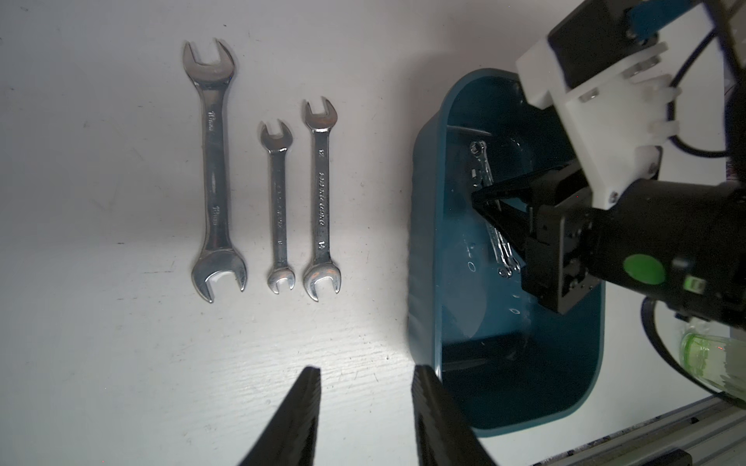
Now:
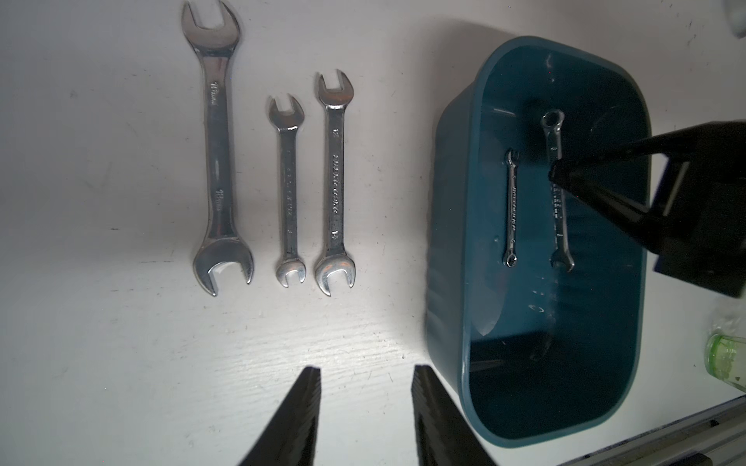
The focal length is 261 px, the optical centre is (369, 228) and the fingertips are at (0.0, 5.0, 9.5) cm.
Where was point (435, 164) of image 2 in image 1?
[413, 180]
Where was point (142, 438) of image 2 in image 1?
[142, 436]
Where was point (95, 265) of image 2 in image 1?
[102, 276]
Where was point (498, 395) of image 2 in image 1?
[478, 392]
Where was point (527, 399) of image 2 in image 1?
[504, 395]
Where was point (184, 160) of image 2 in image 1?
[184, 181]
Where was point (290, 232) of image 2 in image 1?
[281, 243]
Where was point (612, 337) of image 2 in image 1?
[579, 336]
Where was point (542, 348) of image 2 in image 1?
[520, 348]
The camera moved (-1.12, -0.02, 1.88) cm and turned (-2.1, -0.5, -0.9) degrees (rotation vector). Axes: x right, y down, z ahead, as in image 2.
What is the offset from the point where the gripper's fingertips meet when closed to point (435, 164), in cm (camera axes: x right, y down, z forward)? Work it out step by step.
Same point in image 1: (413, 180)
Lens distortion: small
Corrected for the turn = (413, 180) rotated by (2.1, 0.5, 0.9) degrees = (417, 171)
Shift in x = 417 - 435 = -18 px
Pixels from centre = 417 - 369 = 48 px
Depth = (focal length × move right - pixels from centre × move ahead) / shift = (261 × (-1.12) - 48 × 1.88) / (-18) = (-292.32 - 90.24) / (-18) = -382.56 / (-18) = 21.3 cm
Right of the camera ≈ 5.3 cm
Down from the camera ≈ -4.8 cm
Offset = (right, down, depth) - fingertips = (5.3, -4.8, 21.3) - (0.0, 5.0, 9.5) = (5.3, -9.8, 11.8) cm
If I closed now, would that point be between the fingertips? no
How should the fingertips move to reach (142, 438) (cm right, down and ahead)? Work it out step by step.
Same point in image 1: (142, 436)
Lens distortion: small
Corrected for the turn = (142, 436) rotated by (2.1, 0.5, 0.9) degrees = (149, 416)
Shift in y = 416 - 438 = -22 px
Pixels from centre = 416 - 228 = 188 px
Depth = (focal length × move down - pixels from centre × move ahead) / shift = (261 × (-0.02) - 188 × 1.88) / (-22) = (-5.22 - 353.44) / (-22) = -358.66 / (-22) = 16.3 cm
Right of the camera ≈ -14.2 cm
Down from the camera ≈ 12.3 cm
Offset = (right, down, depth) - fingertips = (-14.2, 12.3, 16.3) - (0.0, 5.0, 9.5) = (-14.2, 7.3, 6.8) cm
If I closed now, would that point be between the fingertips? no
